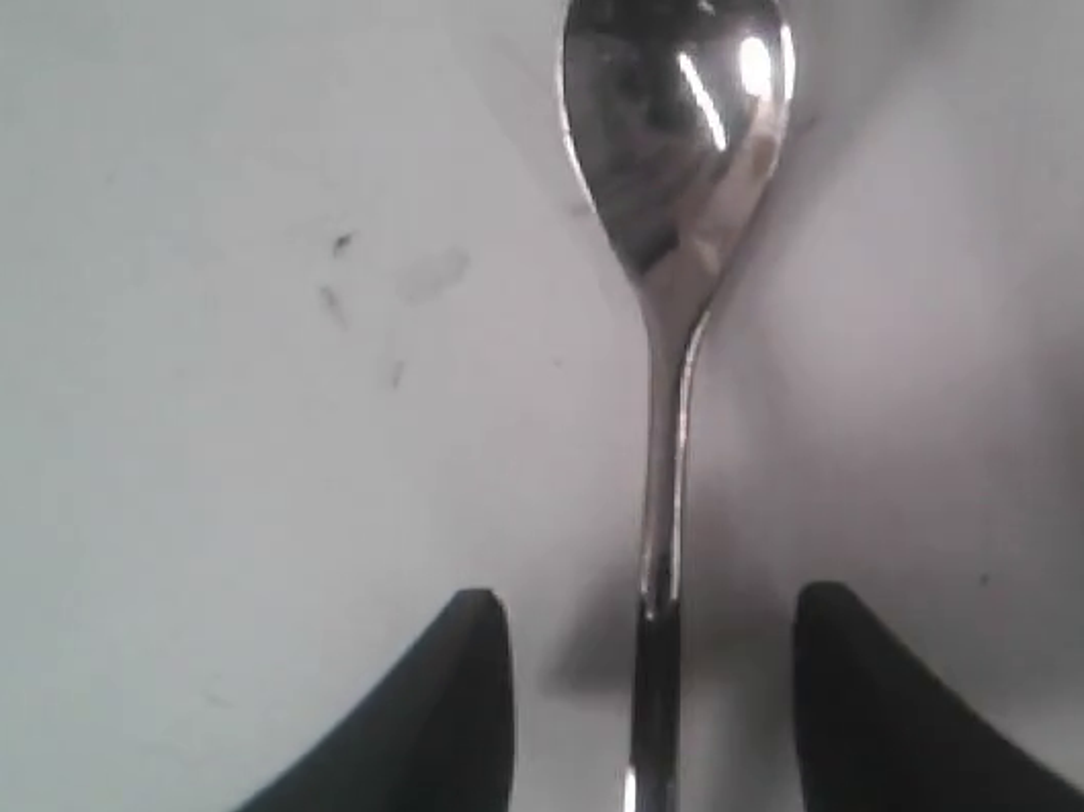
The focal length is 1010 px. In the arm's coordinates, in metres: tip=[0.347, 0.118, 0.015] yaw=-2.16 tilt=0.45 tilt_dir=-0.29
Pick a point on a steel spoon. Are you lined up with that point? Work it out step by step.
Steel spoon: at (673, 187)
Spot straight below the gripper: (671, 705)
Gap right in the picture ≈ 0.000 m
Gap up in the picture ≈ 0.068 m
Picture right, in the arm's axes = (cos(yaw), sin(yaw)) = (cos(-2.16), sin(-2.16)) = (-0.556, -0.831)
Picture up, in the arm's axes = (-sin(yaw), cos(yaw)) = (0.831, -0.556)
Move = gap right * picture right + gap up * picture up = 0.000 * (-0.556, -0.831) + 0.068 * (0.831, -0.556) = (0.057, -0.038) m
Target = tip + move = (0.347, 0.118) + (0.057, -0.038) = (0.404, 0.080) m
Length of the move = sqrt(0.057^2 + (-0.038)^2) = 0.069 m
Lined up (within 0.02 m)? 0.069 >= 0.02, so no
